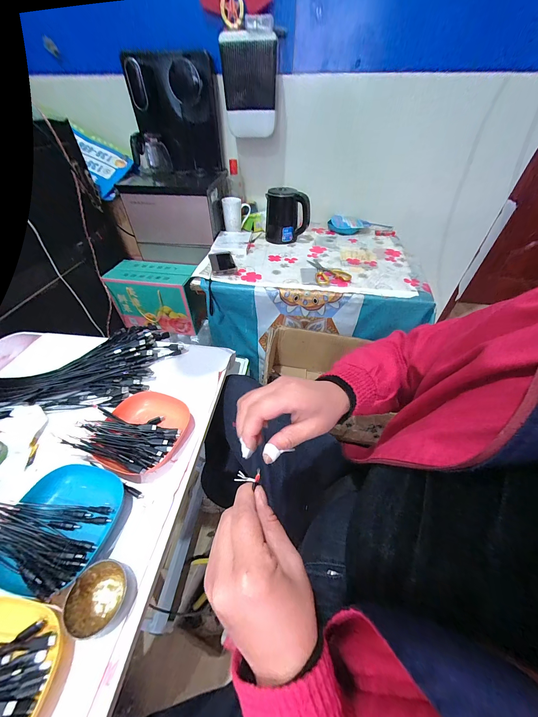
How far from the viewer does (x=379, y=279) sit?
779 millimetres

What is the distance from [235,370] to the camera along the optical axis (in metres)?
0.94

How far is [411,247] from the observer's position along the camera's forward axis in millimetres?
1486

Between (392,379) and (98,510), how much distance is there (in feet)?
1.45

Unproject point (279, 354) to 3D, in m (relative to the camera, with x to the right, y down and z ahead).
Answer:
(0.036, -0.013, 0.893)

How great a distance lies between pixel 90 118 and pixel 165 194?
1.493 ft

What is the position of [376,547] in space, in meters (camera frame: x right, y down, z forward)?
(0.093, 0.163, 0.218)

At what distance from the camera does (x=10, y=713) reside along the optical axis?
231 millimetres

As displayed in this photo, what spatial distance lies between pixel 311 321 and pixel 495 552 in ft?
2.25

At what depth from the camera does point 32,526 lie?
0.33 m

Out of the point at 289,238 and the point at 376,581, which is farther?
the point at 289,238

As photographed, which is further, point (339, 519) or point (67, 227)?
point (67, 227)

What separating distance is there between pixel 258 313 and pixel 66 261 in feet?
2.06

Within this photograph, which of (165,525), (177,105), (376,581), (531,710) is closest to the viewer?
(531,710)

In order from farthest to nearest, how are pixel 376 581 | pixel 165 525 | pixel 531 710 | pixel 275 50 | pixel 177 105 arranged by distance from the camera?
pixel 177 105 > pixel 275 50 > pixel 165 525 > pixel 376 581 > pixel 531 710

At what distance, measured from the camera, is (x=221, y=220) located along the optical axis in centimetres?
101.5

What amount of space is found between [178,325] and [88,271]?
1.137 feet

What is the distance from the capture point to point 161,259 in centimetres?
100.7

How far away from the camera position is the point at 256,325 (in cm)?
86.5

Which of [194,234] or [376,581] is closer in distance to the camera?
[376,581]

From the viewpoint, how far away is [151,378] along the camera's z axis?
20.90 inches

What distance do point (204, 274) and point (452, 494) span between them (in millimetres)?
775

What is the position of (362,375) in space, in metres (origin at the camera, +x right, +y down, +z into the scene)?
(0.118, 0.022, 0.319)
